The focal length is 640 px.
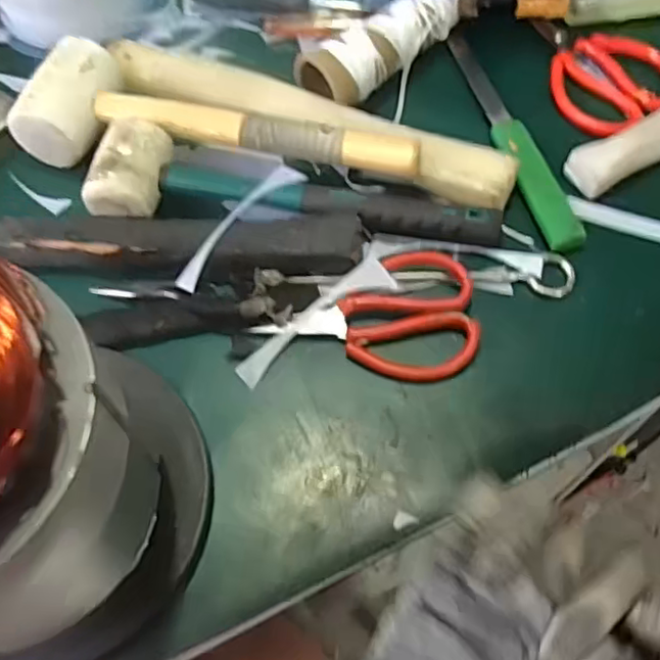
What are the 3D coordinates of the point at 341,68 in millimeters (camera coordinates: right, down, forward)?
(10, -190, 490)

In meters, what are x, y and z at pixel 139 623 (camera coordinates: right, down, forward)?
(-0.103, 0.160, 0.336)

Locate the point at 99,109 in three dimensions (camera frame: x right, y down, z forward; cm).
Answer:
(-16.9, -16.0, 49.7)

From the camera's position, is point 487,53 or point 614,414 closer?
point 614,414

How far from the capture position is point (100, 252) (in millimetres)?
438

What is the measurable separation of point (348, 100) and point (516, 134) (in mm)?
130

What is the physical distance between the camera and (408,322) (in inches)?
16.66

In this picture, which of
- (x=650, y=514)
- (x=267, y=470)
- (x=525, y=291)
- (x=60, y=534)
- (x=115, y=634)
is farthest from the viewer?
(x=650, y=514)

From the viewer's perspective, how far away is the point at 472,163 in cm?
45.7

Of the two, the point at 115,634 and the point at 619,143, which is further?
the point at 619,143

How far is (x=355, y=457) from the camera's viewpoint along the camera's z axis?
0.386 metres

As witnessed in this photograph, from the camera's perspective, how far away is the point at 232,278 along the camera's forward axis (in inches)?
17.49

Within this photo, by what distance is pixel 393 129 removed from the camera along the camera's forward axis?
0.478 meters

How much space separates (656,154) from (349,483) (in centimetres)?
33.5

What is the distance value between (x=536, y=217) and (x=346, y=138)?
14.5 cm

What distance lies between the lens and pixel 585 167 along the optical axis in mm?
462

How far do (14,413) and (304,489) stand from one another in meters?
0.192

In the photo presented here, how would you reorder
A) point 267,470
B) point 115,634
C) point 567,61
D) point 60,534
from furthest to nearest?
point 567,61 > point 267,470 > point 115,634 > point 60,534

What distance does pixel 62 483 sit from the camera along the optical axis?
9.34 inches

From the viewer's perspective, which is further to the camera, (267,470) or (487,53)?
(487,53)

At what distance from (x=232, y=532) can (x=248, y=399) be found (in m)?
0.085

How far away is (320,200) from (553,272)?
169 millimetres

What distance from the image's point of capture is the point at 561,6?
54.8 centimetres
